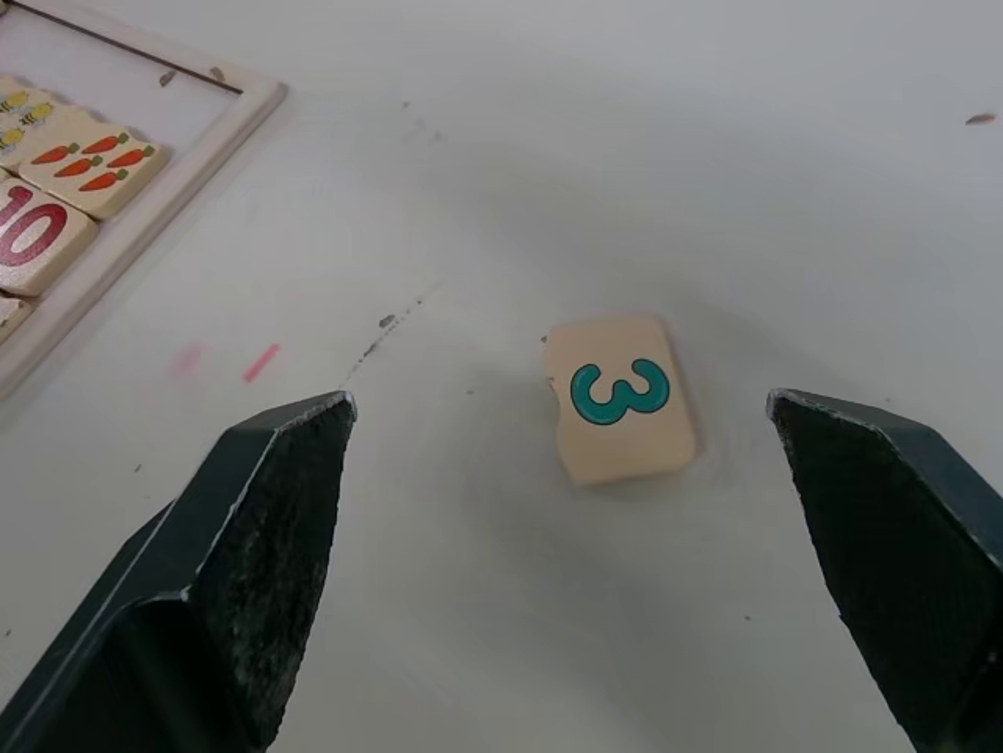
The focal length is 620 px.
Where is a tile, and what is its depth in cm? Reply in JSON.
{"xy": [624, 427], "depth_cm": 13.0}
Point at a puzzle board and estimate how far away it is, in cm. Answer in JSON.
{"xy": [102, 66], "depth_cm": 19.9}
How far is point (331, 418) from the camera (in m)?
0.093
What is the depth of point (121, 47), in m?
0.203
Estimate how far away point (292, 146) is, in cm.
17.8
